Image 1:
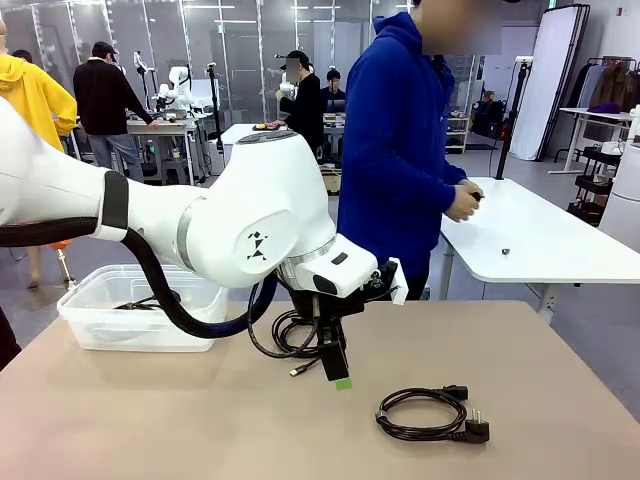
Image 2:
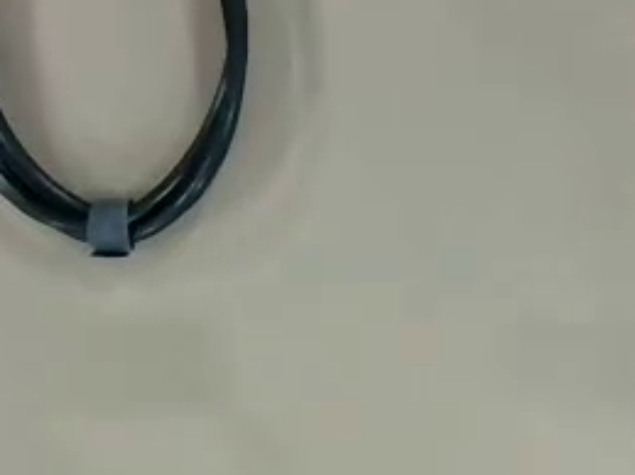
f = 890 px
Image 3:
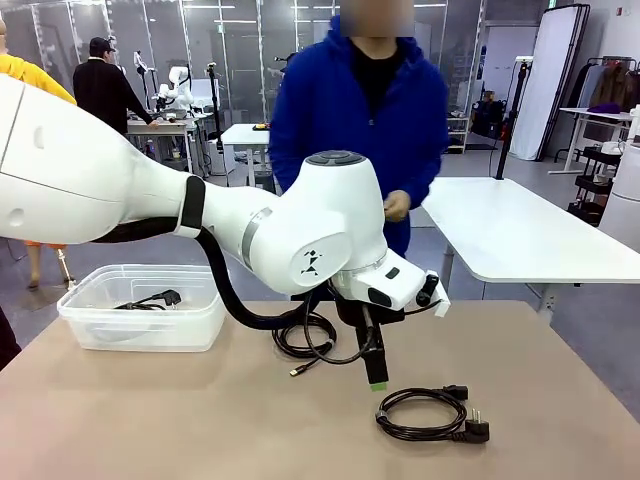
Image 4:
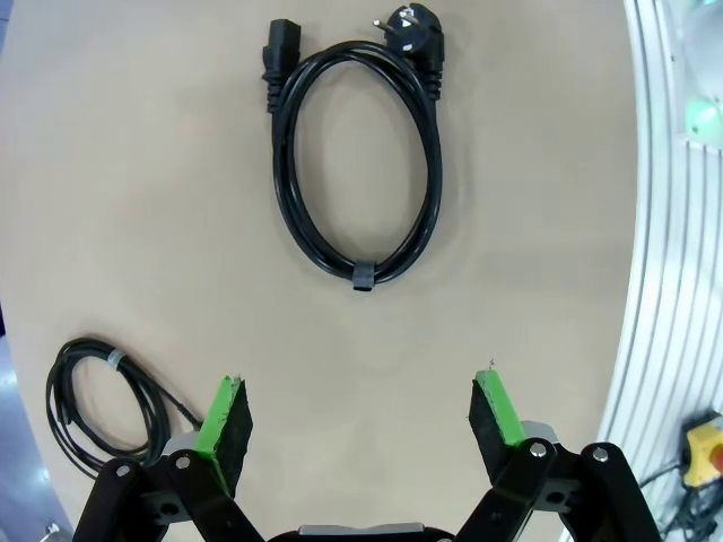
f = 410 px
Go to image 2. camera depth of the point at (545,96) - 30.5 centimeters
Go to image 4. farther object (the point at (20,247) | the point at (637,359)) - the point at (637,359)
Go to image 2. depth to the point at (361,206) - 30.1 centimeters
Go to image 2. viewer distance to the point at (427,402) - 30.1 centimeters
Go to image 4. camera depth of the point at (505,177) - 25.0 centimeters
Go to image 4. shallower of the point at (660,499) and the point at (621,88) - the point at (621,88)
